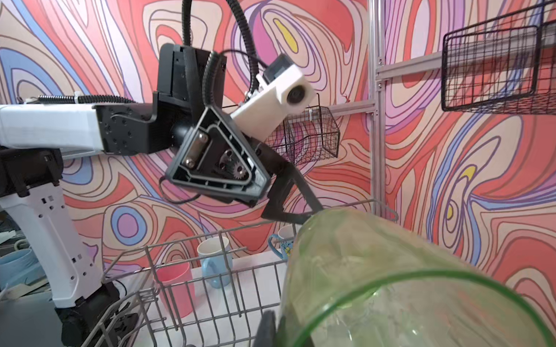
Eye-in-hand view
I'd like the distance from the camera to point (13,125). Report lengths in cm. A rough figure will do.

Around 32cm.

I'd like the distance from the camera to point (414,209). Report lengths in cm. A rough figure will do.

Around 70cm.

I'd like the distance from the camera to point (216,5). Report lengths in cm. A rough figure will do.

Around 66cm.

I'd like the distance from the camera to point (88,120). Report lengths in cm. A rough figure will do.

Around 29cm.

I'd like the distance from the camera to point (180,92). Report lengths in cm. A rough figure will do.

Around 27cm.

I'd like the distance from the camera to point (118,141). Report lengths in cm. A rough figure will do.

Around 29cm.

